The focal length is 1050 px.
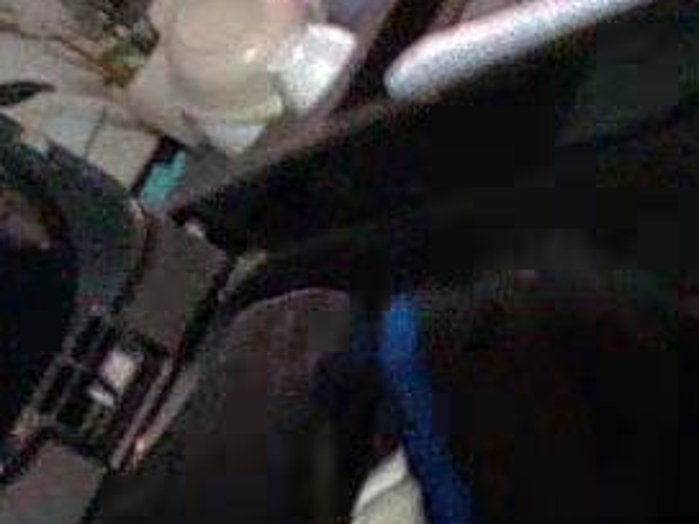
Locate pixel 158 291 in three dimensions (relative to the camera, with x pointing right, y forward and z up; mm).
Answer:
(-73, 401, -12)

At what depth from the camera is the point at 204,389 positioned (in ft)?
0.278

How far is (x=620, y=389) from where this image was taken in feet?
0.277

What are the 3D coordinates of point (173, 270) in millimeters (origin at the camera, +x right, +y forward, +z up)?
(-67, 404, -4)

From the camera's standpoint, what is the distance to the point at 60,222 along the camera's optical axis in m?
0.388

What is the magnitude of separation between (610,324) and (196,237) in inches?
13.12

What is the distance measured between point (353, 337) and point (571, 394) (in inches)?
0.77

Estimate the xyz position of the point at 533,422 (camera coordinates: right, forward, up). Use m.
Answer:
(0.016, 0.086, -0.014)

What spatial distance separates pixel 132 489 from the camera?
0.246 ft

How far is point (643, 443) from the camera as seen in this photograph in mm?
82

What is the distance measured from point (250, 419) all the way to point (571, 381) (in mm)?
28

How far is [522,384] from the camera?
88 mm

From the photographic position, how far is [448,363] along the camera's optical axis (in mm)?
92

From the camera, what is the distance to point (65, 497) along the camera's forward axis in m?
0.376

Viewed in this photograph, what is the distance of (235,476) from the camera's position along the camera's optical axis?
0.236ft
